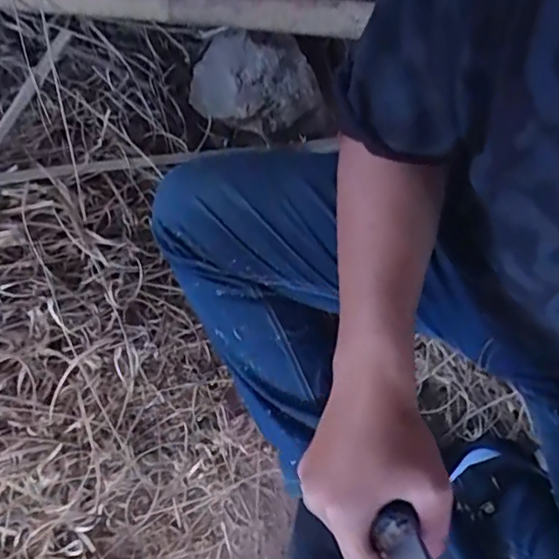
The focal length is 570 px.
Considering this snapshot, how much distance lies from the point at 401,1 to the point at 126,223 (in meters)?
0.501

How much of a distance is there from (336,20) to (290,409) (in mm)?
450

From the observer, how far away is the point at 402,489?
325 mm

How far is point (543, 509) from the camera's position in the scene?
0.502 meters

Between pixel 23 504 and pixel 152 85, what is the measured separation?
575mm

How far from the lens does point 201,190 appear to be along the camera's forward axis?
61.5 centimetres

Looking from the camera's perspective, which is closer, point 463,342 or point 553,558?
point 553,558

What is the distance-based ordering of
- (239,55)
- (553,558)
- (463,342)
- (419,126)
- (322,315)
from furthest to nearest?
(239,55) > (322,315) > (463,342) > (553,558) > (419,126)

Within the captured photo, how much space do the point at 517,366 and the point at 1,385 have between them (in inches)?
20.90

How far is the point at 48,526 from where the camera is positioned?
63.5 centimetres

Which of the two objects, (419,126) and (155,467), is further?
(155,467)

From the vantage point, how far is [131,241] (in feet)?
2.367

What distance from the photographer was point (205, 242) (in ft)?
2.047

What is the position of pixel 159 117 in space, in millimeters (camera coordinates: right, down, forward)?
(-171, -232, 816)

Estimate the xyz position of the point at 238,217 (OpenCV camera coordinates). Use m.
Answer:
(-0.045, -0.069, 0.633)

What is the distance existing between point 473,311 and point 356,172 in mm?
186

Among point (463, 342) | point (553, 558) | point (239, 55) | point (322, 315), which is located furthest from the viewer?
point (239, 55)

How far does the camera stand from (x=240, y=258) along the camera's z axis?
2.040ft

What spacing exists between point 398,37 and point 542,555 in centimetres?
39.0

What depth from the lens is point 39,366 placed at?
2.132 feet

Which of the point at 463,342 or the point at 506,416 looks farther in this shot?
the point at 506,416

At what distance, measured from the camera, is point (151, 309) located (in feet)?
2.368

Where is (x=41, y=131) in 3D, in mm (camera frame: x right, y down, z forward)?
(-310, -193, 748)
